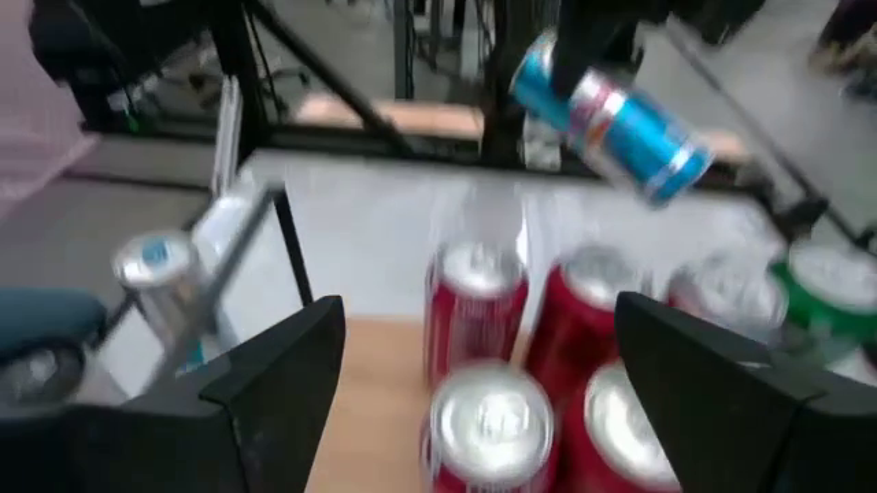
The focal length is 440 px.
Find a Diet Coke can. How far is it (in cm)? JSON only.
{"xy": [726, 289], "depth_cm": 25.9}
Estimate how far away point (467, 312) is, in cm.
25.6
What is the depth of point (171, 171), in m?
2.06
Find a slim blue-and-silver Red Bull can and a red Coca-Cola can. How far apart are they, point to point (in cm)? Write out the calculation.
Slim blue-and-silver Red Bull can: pixel (613, 123), depth: about 28.5 cm
Red Coca-Cola can: pixel (476, 274), depth: about 26.2 cm
Offset in the image plane: about 13.2 cm
Depth offset = 28.5 - 26.2 = 2.3 cm
Straight-line distance = sqrt(offset in the image plane^2 + depth offset^2) = sqrt(13.2^2 + 2.3^2) = 13.4 cm
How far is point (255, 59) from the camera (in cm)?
56.9
